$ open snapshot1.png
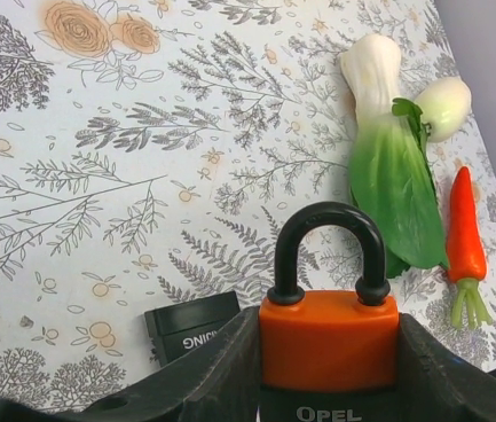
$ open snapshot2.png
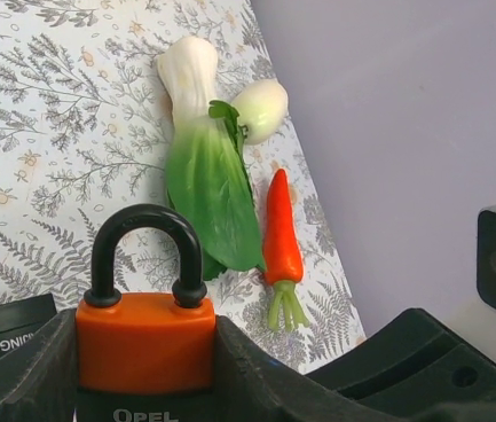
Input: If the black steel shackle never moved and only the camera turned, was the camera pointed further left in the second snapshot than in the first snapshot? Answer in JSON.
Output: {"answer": "no"}
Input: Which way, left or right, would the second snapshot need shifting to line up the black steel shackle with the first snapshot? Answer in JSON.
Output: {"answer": "right"}
